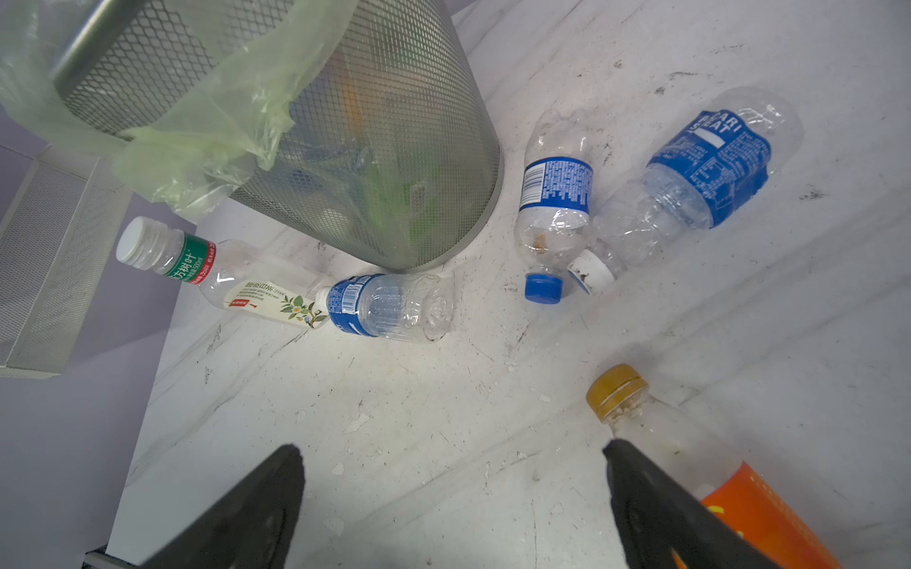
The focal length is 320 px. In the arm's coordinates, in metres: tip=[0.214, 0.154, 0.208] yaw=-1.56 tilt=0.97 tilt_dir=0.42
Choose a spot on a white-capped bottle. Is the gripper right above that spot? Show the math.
White-capped bottle: at (716, 162)
Spot straight below the gripper: (573, 430)
Error right in the picture ≈ 0.123 m
Error up in the picture ≈ 0.151 m
Picture right, in the arm's axes = (cos(yaw), sin(yaw)) = (cos(-1.56), sin(-1.56)) = (0.011, -1.000)
Picture up, in the arm's axes = (-sin(yaw), cos(yaw)) = (1.000, 0.011)
Move = error right × picture right + error up × picture up = 0.123 × (0.011, -1.000) + 0.151 × (1.000, 0.011) = (0.152, -0.121) m
New position = tip + move = (0.214, 0.154) + (0.152, -0.121) = (0.366, 0.033) m
Distance to move = √(0.152² + (-0.121)²) = 0.194 m
Lined up (within 0.02 m)? 0.194 ≥ 0.02, so no
